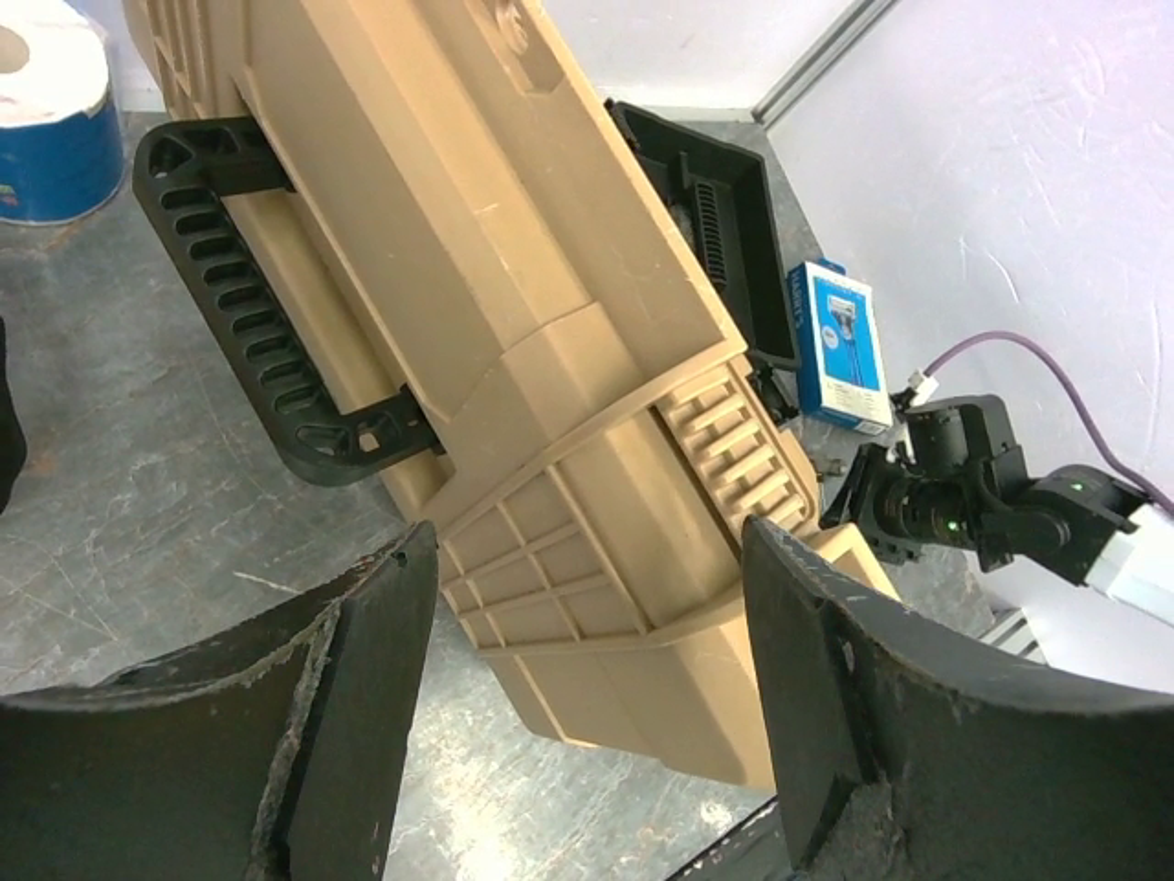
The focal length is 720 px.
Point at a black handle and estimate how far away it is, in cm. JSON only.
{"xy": [257, 312], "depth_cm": 24.3}
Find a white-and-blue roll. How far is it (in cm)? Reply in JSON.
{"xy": [55, 111], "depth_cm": 42.2}
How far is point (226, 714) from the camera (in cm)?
6.4
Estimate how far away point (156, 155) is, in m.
0.244
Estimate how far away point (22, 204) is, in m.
0.469
